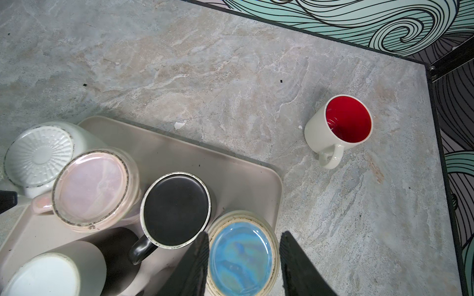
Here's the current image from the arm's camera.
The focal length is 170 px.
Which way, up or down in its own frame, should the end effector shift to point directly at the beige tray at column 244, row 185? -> You'd move down.
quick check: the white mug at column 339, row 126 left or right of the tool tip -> Should be right.
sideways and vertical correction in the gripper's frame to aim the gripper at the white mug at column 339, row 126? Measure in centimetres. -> Move 19.4 cm to the right and 2.9 cm down.
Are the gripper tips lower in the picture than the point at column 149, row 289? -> No.
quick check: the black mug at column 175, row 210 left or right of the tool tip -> Should be left.
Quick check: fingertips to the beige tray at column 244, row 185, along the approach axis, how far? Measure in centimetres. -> Approximately 18.3 cm.
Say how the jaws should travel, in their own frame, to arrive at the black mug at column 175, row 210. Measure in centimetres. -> Using the gripper's own axes, the move from the fingertips to the black mug at column 175, row 210 is 7.9 cm to the left, 6.3 cm down and 8.2 cm forward.
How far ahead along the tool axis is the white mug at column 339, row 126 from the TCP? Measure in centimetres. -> The white mug at column 339, row 126 is 25.5 cm ahead.
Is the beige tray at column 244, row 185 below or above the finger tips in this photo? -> The beige tray at column 244, row 185 appears above the finger tips in the photo.
